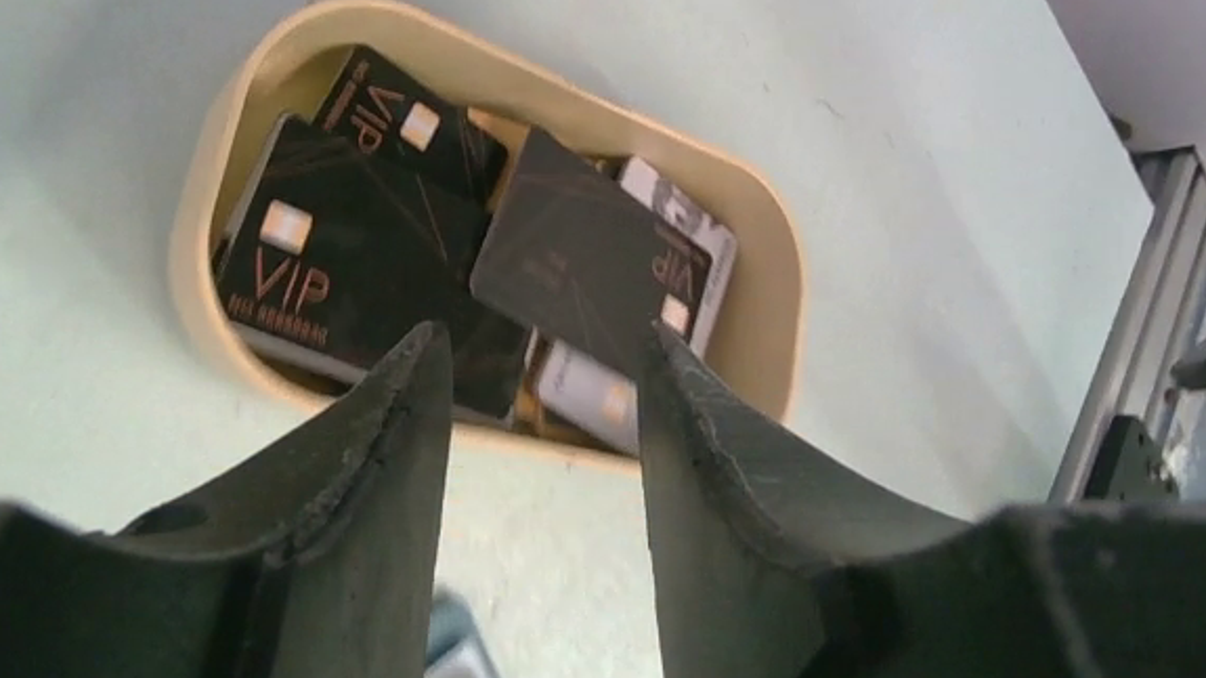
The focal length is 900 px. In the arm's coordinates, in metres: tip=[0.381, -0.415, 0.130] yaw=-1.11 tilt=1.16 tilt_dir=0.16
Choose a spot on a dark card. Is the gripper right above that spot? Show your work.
Dark card: at (347, 263)
Spot straight below the gripper: (310, 368)
Gap right in the image ~ 0.000 m
Gap up in the image ~ 0.025 m
Image right, in the arm's axes = (cos(yaw), sin(yaw)) = (cos(-1.11), sin(-1.11)) = (0.445, -0.896)
Image up, in the arm's axes = (-sin(yaw), cos(yaw)) = (0.896, 0.445)
Move = gap right * image right + gap up * image up = 0.000 * (0.445, -0.896) + 0.025 * (0.896, 0.445) = (0.022, 0.011) m
New position = tip + move = (0.381, -0.415) + (0.022, 0.011) = (0.403, -0.404) m
Distance to move = sqrt(0.022**2 + 0.011**2) = 0.025 m
Lined up (within 0.02 m)? 0.025 >= 0.02, so no
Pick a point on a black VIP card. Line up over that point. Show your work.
Black VIP card: at (588, 267)
Spot straight below the gripper: (310, 368)
Gap right in the image ~ 0.074 m
Gap up in the image ~ 0.030 m
Image right, in the arm's axes = (cos(yaw), sin(yaw)) = (cos(-1.11), sin(-1.11)) = (0.445, -0.896)
Image up, in the arm's axes = (-sin(yaw), cos(yaw)) = (0.896, 0.445)
Move = gap right * image right + gap up * image up = 0.074 * (0.445, -0.896) + 0.030 * (0.896, 0.445) = (0.060, -0.053) m
New position = tip + move = (0.381, -0.415) + (0.060, -0.053) = (0.441, -0.468) m
Distance to move = sqrt(0.060**2 + (-0.053)**2) = 0.080 m
Lined up before the move (within 0.02 m)? 0.080 >= 0.02, so no
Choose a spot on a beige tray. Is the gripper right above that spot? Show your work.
Beige tray: at (470, 72)
Spot straight below the gripper: (310, 368)
Gap right in the image ~ 0.030 m
Gap up in the image ~ 0.079 m
Image right, in the arm's axes = (cos(yaw), sin(yaw)) = (cos(-1.11), sin(-1.11)) = (0.445, -0.896)
Image up, in the arm's axes = (-sin(yaw), cos(yaw)) = (0.896, 0.445)
Move = gap right * image right + gap up * image up = 0.030 * (0.445, -0.896) + 0.079 * (0.896, 0.445) = (0.084, 0.008) m
New position = tip + move = (0.381, -0.415) + (0.084, 0.008) = (0.465, -0.407) m
Distance to move = sqrt(0.084**2 + 0.008**2) = 0.084 m
Lined up (within 0.02 m)? 0.084 >= 0.02, so no
